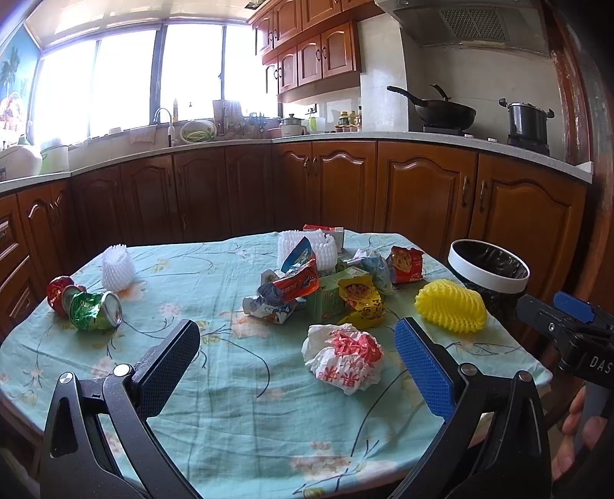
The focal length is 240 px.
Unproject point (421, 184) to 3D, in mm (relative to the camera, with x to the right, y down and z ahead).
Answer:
(505, -273, 828)

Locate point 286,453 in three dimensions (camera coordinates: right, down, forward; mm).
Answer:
(-7, 157, 135)

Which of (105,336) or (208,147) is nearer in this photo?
(105,336)

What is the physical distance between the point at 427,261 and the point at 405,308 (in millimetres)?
170

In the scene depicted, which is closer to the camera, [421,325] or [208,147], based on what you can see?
[421,325]

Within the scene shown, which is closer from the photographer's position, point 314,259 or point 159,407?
point 159,407

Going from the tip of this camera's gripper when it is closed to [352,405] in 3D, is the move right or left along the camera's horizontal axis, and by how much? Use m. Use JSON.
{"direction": "right", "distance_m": 0.052}

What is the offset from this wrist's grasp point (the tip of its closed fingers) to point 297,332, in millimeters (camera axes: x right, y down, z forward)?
(2, 63, 144)

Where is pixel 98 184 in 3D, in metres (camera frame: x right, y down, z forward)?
(-1.197, -0.411, 1.024)

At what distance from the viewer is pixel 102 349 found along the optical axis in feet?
0.70

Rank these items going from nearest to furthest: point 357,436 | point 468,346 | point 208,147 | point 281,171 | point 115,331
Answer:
point 357,436 → point 468,346 → point 115,331 → point 208,147 → point 281,171

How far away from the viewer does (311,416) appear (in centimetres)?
17.0

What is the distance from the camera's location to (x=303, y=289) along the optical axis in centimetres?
28.2

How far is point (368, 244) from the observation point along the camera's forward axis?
20.67 inches

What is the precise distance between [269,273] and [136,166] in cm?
137.3

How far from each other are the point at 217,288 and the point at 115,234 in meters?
1.31

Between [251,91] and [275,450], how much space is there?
2.63 m

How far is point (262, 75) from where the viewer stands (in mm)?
1913

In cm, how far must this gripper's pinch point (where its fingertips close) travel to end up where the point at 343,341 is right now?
9.1

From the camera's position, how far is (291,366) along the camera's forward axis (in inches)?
8.84

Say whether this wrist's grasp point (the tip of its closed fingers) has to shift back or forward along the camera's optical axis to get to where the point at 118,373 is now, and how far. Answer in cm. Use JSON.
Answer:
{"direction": "back", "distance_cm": 7.2}

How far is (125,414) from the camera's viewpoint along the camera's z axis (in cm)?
4.2

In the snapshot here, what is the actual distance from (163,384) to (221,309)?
256mm

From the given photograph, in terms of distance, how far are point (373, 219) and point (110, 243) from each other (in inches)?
61.48

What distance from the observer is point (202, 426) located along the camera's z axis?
0.15m

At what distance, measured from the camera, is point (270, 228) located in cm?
186.6

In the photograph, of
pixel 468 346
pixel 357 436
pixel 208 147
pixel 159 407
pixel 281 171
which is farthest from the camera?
pixel 281 171
